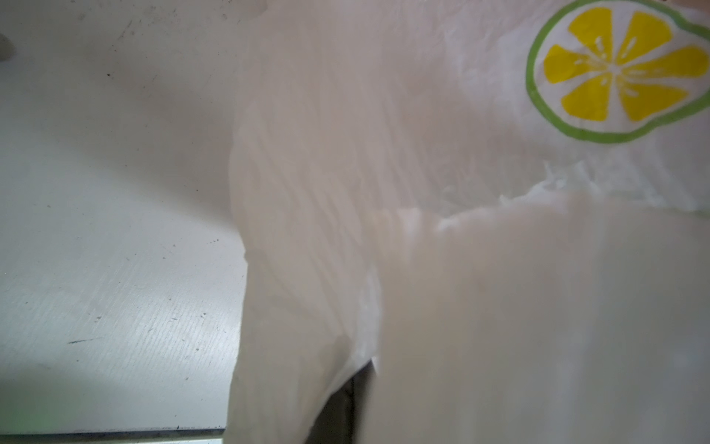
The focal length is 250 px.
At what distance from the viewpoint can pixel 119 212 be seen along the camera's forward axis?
0.187m

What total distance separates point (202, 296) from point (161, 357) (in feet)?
0.174

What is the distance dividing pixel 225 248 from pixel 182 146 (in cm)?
8.9

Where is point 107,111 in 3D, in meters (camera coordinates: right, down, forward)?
(-0.179, -0.075, 0.180)

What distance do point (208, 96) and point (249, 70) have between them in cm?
4.4

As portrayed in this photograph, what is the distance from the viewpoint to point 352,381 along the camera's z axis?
0.070 meters

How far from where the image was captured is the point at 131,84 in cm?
18.6

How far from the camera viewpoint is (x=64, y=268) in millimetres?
172

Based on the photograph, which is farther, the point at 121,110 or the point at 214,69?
the point at 214,69

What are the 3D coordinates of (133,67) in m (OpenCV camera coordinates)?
(-0.166, -0.109, 0.186)

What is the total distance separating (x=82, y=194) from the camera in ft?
0.574

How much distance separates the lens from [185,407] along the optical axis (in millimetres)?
220

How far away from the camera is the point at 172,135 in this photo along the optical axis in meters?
0.202

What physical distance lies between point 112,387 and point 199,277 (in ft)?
0.306

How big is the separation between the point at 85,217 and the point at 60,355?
92 millimetres

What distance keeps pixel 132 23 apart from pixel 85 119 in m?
0.076

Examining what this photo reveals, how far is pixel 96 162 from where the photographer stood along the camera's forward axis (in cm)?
17.8

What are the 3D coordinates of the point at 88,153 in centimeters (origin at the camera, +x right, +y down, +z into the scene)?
(-18.9, -4.5, 17.5)

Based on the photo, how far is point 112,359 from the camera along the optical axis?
190mm

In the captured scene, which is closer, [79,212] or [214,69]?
[79,212]

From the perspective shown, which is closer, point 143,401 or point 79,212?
point 79,212
